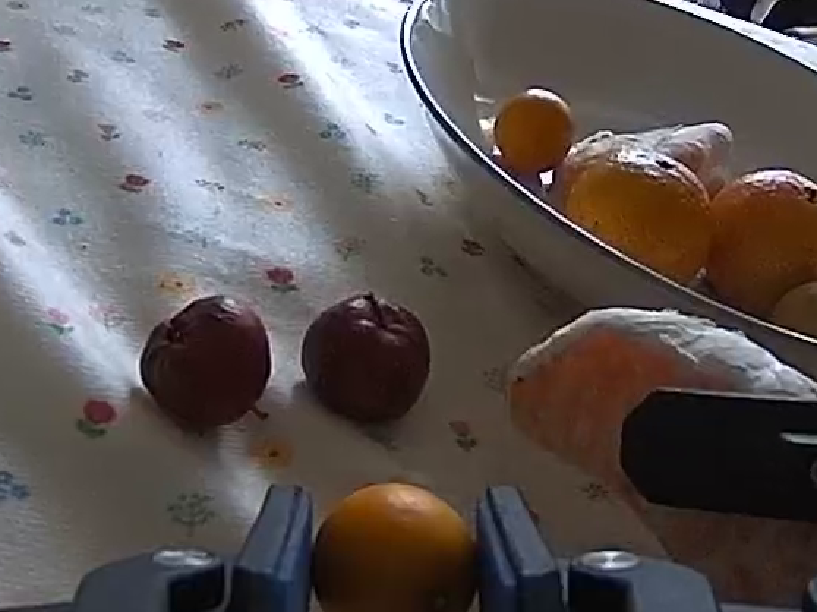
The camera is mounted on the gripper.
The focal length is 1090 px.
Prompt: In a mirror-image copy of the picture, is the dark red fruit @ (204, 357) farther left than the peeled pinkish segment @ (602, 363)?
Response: no

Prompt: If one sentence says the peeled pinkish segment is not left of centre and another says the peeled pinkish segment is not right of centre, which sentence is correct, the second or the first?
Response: the first

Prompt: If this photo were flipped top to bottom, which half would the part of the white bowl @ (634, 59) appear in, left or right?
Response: right

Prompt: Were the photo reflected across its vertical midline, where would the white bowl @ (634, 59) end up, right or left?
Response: left

